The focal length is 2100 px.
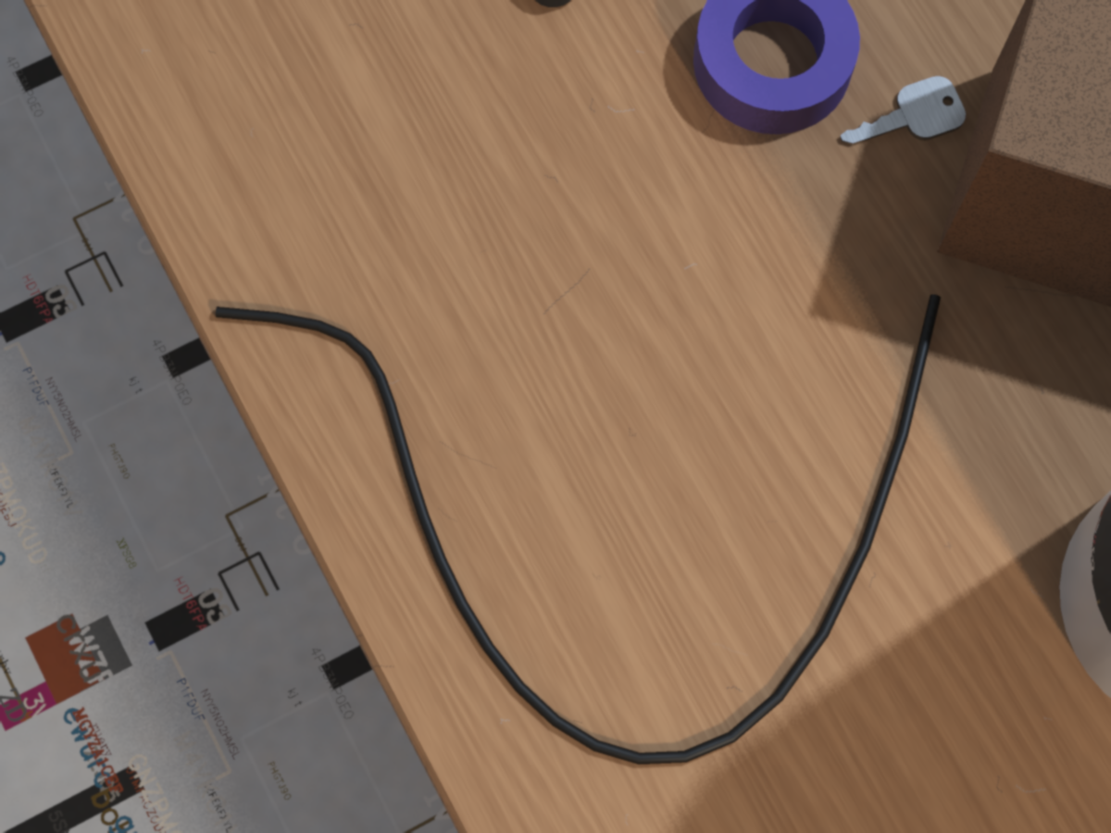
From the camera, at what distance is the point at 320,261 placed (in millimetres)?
720

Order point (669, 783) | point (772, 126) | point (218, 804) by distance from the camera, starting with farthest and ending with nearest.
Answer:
1. point (218, 804)
2. point (772, 126)
3. point (669, 783)

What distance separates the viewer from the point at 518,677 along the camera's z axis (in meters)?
0.675

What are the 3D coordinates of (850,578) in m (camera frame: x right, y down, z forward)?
(0.096, 0.053, 0.686)

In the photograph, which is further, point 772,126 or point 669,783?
point 772,126

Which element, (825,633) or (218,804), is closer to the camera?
(825,633)

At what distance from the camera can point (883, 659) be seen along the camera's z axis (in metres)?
0.682

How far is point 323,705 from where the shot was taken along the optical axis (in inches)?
51.15

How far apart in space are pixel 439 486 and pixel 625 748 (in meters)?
0.106

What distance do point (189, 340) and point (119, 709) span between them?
0.799 ft

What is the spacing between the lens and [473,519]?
2.275 ft

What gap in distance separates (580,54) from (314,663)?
2.130 ft

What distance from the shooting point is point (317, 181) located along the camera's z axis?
0.728 m

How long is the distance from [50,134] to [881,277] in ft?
2.741

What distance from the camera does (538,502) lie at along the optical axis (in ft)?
2.282

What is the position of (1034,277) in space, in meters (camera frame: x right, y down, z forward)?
(0.163, -0.048, 0.716)

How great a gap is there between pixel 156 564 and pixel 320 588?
0.344 feet

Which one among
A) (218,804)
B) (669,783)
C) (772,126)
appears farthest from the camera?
(218,804)

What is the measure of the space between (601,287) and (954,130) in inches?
5.41

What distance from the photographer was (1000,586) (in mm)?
690

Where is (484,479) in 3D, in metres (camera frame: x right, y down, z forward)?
(-0.024, 0.021, 0.698)

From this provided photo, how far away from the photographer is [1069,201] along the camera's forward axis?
65.6 cm

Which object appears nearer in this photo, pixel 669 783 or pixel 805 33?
pixel 669 783
